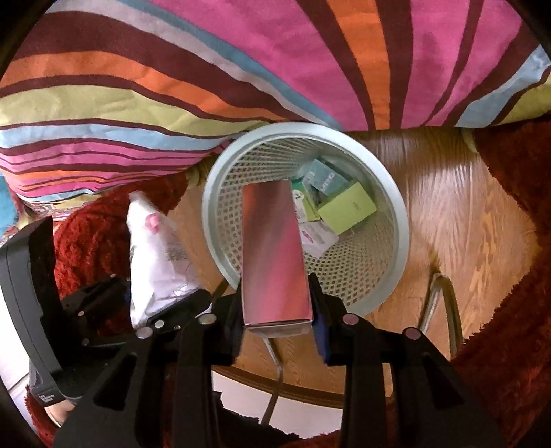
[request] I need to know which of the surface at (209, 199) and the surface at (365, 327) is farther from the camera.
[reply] Checking the surface at (209, 199) against the surface at (365, 327), the farther from the camera turns out to be the surface at (209, 199).
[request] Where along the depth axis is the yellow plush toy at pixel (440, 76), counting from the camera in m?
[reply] I don't see any yellow plush toy in this image.
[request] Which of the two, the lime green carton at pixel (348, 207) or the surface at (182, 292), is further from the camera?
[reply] In terms of distance to the camera, between the lime green carton at pixel (348, 207) and the surface at (182, 292) the larger belongs to the lime green carton at pixel (348, 207).
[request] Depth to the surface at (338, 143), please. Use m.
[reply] The range from the camera to the surface at (338, 143) is 0.177 m.
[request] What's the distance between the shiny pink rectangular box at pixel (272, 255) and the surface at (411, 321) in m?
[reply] The distance from the shiny pink rectangular box at pixel (272, 255) to the surface at (411, 321) is 0.548 m.
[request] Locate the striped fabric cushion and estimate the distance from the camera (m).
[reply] (241, 69), 0.080 m
